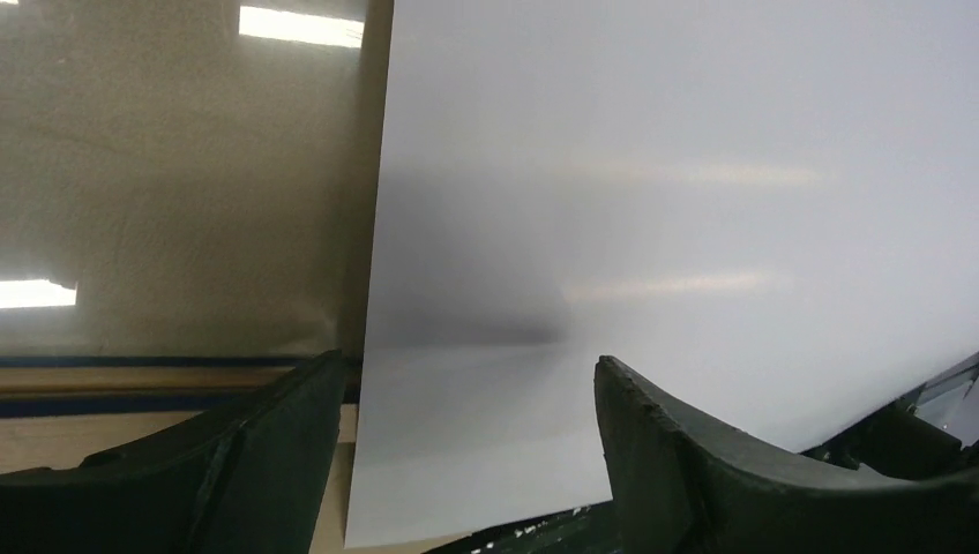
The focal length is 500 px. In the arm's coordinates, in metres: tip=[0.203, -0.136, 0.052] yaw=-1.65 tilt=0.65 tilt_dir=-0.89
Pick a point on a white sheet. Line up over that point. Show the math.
White sheet: at (678, 199)
Where the gripper would land: (425, 314)
Gap right in the image ≈ 0.116 m
Gap up in the image ≈ 0.029 m
Image right, in the arm's axes = (cos(yaw), sin(yaw)) = (cos(-1.65), sin(-1.65)) = (-0.079, -0.997)
Image up, in the arm's axes = (-sin(yaw), cos(yaw)) = (0.997, -0.079)
Move = gap right × image right + gap up × image up = 0.116 × (-0.079, -0.997) + 0.029 × (0.997, -0.079) = (0.020, -0.118) m
New position = tip + move = (0.203, -0.136) + (0.020, -0.118) = (0.223, -0.254) m
Length of the move = √(0.020² + (-0.118)²) = 0.120 m
Lined up before the move (within 0.02 m)? 0.120 ≥ 0.02, so no
